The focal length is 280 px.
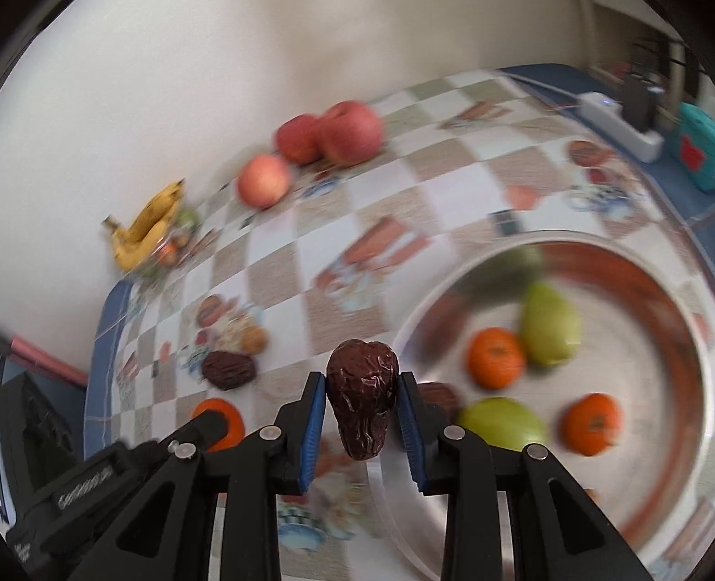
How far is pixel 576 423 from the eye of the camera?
0.339 feet

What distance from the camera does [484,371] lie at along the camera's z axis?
0.139m

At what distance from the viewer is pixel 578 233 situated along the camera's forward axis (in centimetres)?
13.9

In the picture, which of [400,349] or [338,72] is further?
[338,72]

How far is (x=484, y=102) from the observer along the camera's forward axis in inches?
11.29

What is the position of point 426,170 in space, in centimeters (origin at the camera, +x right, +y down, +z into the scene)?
(6.6, -11.7, 25.1)

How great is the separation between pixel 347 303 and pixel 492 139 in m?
0.222

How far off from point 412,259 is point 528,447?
169 mm

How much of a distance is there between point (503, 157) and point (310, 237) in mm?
205

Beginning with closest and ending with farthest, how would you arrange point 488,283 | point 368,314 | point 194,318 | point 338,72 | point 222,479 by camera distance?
point 222,479 < point 488,283 < point 368,314 < point 194,318 < point 338,72

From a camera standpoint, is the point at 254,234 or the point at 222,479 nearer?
the point at 222,479

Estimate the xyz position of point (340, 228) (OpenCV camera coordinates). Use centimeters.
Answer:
(-1.5, -5.8, 26.0)

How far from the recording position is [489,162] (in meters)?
0.223

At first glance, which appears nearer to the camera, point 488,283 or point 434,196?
point 488,283

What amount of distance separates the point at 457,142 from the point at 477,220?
0.111 metres

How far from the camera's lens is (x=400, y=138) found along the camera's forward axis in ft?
1.011

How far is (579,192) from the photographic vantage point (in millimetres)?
177

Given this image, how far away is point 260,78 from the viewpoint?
1.057 feet

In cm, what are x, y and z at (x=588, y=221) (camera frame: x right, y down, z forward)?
(18.7, -6.0, 16.7)

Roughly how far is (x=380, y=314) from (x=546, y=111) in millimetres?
331

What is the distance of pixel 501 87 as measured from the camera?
284 mm

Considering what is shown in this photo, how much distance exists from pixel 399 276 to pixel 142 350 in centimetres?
40.3

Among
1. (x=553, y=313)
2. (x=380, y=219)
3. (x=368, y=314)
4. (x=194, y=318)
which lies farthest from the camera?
(x=194, y=318)
